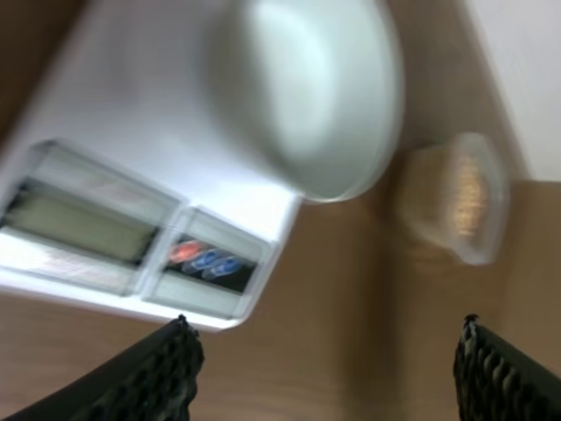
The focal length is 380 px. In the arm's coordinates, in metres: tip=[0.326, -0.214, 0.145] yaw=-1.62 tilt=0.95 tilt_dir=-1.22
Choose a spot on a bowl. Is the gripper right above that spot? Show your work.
Bowl: at (306, 94)
Going straight down, the gripper lands at: (98, 256)
Offset right in the picture ≈ 0.117 m
Offset up in the picture ≈ 0.088 m
Picture right, in the arm's axes = (cos(yaw), sin(yaw)) = (cos(-1.62), sin(-1.62)) = (-0.049, -0.999)
Picture up, in the arm's axes = (-sin(yaw), cos(yaw)) = (0.999, -0.049)
Move = offset right * picture right + offset up * picture up = 0.117 * (-0.049, -0.999) + 0.088 * (0.999, -0.049) = (0.082, -0.121) m
Target = tip + move = (0.326, -0.214) + (0.082, -0.121) = (0.408, -0.335) m
Distance to move = sqrt(0.082^2 + (-0.121)^2) = 0.146 m
Lined up (within 0.02 m)? 0.146 >= 0.02, so no
